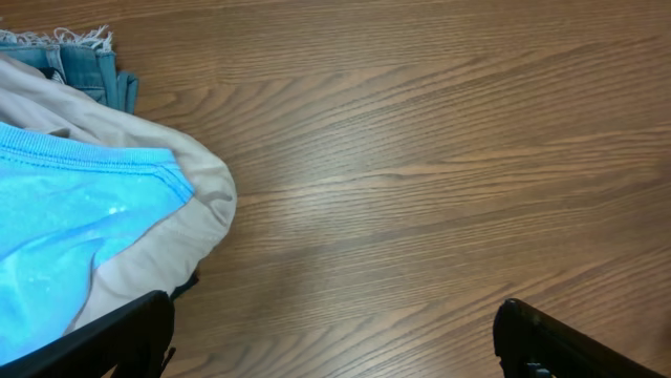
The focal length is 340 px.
The light blue T-shirt @ <58, 236>: nearer than 12 cm to the end effector's fingertips? Write 1 for yes and 0 for no. 0
Please estimate the fingertips' distance from the beige garment @ <199, 194>. In centimetres, please. No need to be exact. Reply in plain English. The beige garment @ <199, 194> is 23 cm away.
